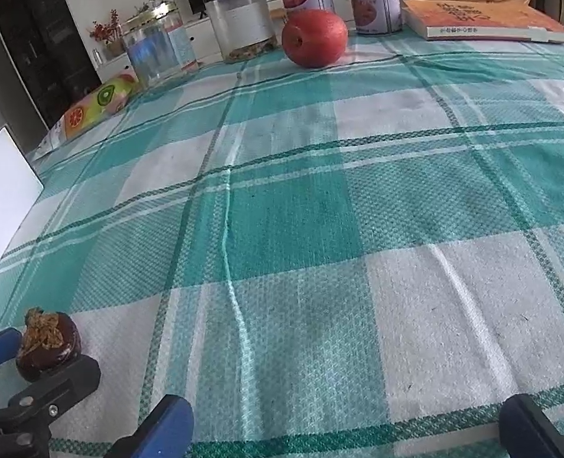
Q1. Give me the range from the camera to the spot at (150, 337). I need it in meters. Format: JSON
A1. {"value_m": 0.155}

Q2. What's the distance from my viewpoint to the spot at (391, 13) in meters? Format: JSON
A2. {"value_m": 0.402}

Q3. In terms of distance to the camera, which is greater: the spot at (340, 131) or the spot at (352, 181)? Format: JSON
A3. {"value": "spot at (340, 131)"}

Q4. Pick the nearer of the spot at (332, 7) and the spot at (260, 372). Format: JSON
A4. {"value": "spot at (260, 372)"}

